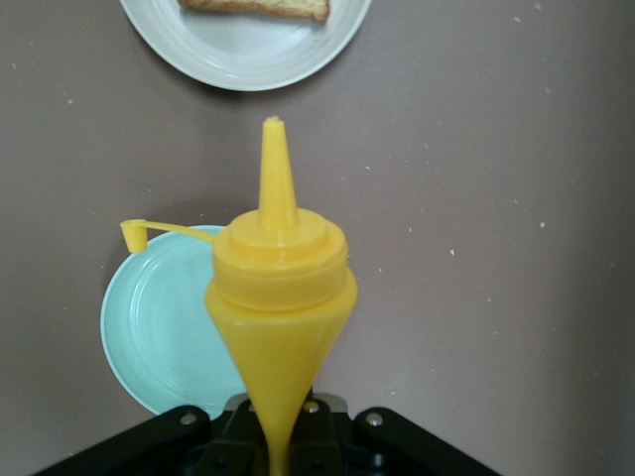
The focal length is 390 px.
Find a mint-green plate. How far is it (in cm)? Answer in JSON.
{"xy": [166, 351], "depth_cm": 36.3}
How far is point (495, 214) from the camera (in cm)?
35.3
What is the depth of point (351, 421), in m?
0.115
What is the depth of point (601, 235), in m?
0.361
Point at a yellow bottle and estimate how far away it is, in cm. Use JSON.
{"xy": [281, 297], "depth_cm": 9.2}
